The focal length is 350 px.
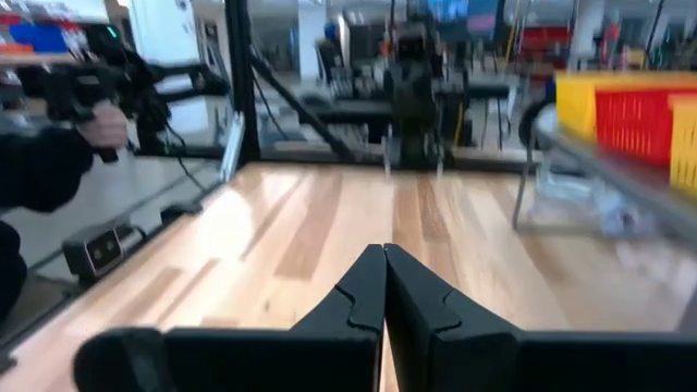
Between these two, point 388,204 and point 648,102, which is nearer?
point 648,102

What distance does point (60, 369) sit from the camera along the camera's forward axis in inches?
11.09

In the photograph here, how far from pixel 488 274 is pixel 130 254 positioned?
438 millimetres

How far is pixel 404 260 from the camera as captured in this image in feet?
0.296

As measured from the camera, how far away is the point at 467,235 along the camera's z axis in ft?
1.635

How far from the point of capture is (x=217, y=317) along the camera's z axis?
34.1 cm

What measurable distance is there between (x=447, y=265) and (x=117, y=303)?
36.4 cm

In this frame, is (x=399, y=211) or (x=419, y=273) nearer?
(x=419, y=273)

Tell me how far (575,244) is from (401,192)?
0.924ft

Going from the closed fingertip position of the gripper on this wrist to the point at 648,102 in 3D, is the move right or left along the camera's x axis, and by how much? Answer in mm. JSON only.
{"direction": "right", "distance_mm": 229}

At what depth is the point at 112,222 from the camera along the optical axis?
415 millimetres

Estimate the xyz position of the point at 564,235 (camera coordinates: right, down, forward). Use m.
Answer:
(0.308, 0.055, 0.500)

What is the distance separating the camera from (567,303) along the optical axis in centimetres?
36.6

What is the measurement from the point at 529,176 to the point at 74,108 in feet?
2.569

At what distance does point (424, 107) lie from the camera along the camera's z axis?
2.293 feet

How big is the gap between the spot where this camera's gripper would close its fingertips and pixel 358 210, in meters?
0.461

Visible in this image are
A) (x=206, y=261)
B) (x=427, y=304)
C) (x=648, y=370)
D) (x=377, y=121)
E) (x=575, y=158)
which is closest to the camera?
(x=648, y=370)

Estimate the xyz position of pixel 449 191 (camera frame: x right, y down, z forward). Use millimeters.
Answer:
(186, -12, 655)

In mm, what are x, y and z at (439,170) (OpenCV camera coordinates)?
(187, -56, 728)

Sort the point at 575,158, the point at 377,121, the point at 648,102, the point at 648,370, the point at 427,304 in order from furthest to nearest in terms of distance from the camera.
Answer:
1. the point at 377,121
2. the point at 575,158
3. the point at 648,102
4. the point at 427,304
5. the point at 648,370

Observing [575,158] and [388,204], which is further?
[388,204]

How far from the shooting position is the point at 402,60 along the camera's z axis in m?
0.578

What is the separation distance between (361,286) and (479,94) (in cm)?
117.5

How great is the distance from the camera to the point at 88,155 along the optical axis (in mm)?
481

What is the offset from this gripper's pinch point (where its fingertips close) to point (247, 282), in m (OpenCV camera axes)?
(-0.123, 0.076, 0.284)

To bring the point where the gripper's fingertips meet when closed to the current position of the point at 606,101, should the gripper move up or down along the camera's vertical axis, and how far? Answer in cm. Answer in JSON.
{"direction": "up", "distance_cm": 10.8}

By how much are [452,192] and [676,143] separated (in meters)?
0.411
